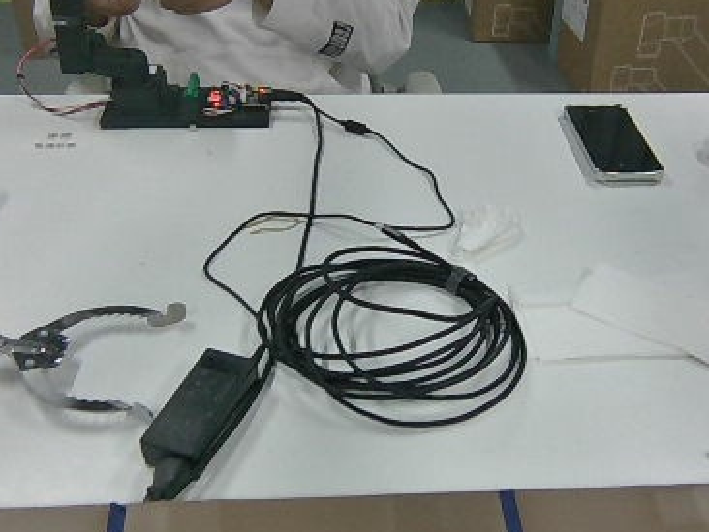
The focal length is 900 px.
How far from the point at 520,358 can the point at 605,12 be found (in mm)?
1973

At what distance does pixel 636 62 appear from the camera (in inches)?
101.25

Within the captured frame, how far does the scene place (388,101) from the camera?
44.40 inches

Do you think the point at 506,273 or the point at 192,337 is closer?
the point at 192,337

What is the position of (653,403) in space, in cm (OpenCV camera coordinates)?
(24.1, 11.1, 71.4)

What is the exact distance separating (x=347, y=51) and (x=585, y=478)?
2.755 ft

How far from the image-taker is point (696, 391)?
0.725 m

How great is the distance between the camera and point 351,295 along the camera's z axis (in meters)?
0.815

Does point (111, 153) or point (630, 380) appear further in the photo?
point (111, 153)

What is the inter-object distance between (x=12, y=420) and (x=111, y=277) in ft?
0.592

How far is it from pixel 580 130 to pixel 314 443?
54.9 centimetres

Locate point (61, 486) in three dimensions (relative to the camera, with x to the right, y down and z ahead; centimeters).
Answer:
(-20.9, 15.8, 65.6)

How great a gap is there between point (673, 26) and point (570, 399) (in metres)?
2.100

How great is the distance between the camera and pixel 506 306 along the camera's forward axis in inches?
31.08

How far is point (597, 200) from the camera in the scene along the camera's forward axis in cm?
94.2

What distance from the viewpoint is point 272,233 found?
0.903 meters

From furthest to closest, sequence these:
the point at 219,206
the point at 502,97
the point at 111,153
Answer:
the point at 502,97, the point at 111,153, the point at 219,206

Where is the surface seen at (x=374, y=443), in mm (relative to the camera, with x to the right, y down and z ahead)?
(16, 135, 684)

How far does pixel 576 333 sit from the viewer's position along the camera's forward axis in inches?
30.68

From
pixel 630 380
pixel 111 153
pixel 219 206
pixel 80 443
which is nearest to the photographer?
pixel 80 443

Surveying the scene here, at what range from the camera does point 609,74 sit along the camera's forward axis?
258.1 centimetres

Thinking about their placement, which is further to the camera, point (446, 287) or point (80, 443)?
point (446, 287)

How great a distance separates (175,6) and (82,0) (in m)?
0.159
